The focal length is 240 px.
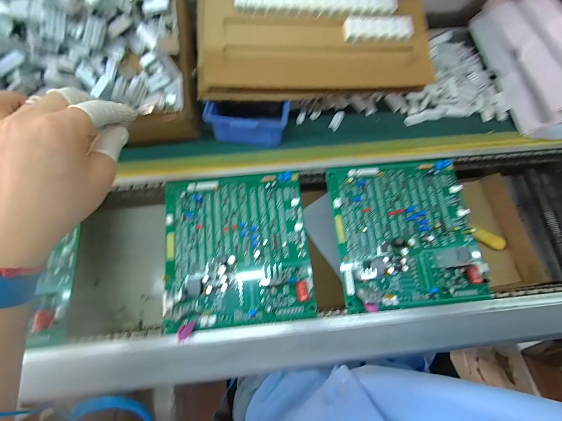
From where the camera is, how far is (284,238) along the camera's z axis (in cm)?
31.0

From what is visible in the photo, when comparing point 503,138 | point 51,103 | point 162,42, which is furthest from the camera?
point 503,138

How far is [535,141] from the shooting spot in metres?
0.337

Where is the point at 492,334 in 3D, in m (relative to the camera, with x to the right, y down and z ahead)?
(0.239, 0.140, 0.274)

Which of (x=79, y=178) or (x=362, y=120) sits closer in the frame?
(x=79, y=178)

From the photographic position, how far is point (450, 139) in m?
0.348

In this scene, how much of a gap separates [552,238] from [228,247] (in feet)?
1.697

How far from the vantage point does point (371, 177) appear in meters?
0.332

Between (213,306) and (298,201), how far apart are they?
16.6 cm

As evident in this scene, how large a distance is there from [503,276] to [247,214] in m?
0.436

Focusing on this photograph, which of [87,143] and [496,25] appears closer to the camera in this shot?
[87,143]

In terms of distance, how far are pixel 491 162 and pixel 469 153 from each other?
0.196ft

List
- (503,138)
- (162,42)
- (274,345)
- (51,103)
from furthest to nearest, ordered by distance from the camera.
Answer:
(503,138) → (162,42) → (274,345) → (51,103)

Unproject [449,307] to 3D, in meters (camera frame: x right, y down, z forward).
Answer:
(0.201, 0.116, 0.288)

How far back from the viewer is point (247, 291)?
0.961ft

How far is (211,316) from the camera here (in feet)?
0.928

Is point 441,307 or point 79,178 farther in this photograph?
point 441,307

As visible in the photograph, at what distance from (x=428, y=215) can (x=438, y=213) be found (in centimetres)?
1.6

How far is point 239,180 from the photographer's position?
13.09 inches

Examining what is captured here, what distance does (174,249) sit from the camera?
0.304m

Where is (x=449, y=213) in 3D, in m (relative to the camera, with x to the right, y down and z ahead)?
(0.225, 0.004, 0.323)

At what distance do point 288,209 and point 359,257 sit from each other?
0.108m

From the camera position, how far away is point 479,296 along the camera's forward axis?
0.293m
